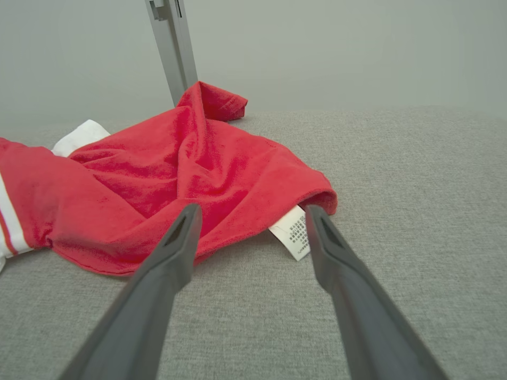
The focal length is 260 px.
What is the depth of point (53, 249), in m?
0.19
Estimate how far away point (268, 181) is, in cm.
19.3
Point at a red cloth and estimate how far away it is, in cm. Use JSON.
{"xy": [98, 200], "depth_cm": 18.6}
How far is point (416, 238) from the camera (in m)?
0.18
